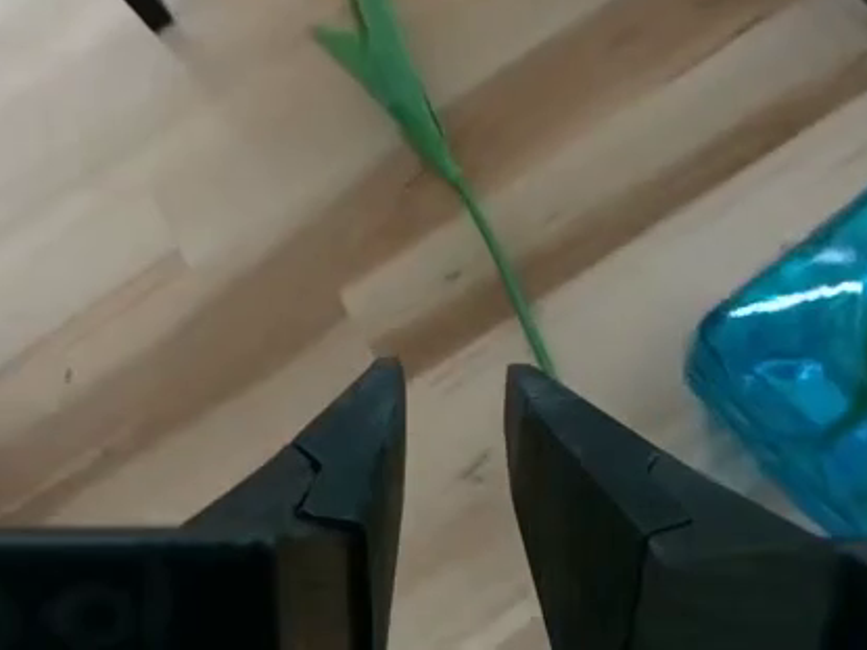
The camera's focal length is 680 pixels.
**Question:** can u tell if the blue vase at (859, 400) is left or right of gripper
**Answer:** Right.

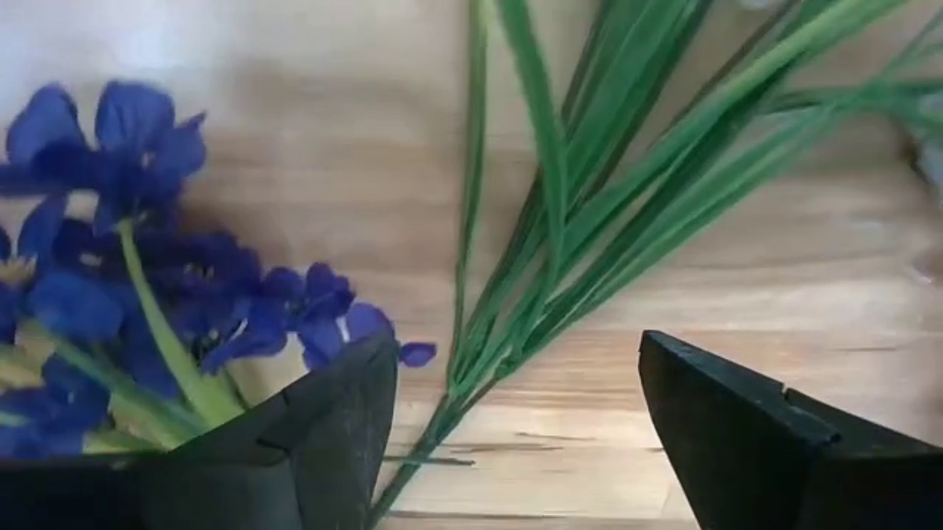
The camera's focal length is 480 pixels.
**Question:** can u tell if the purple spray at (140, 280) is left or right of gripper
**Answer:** Left.

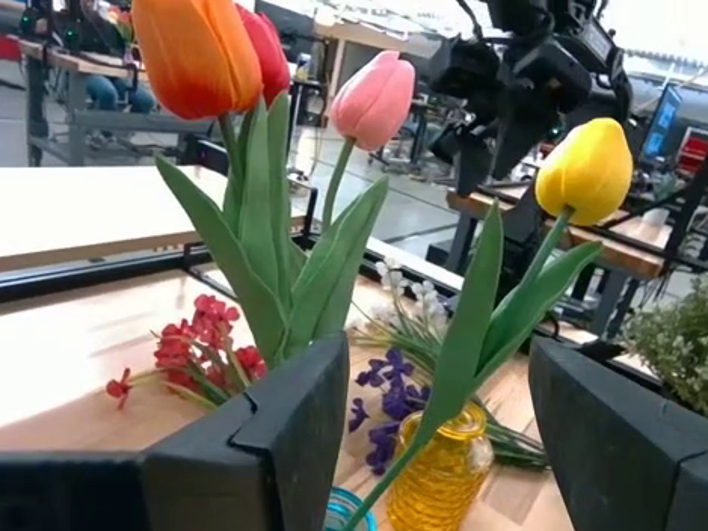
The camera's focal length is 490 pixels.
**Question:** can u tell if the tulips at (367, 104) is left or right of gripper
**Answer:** Left.

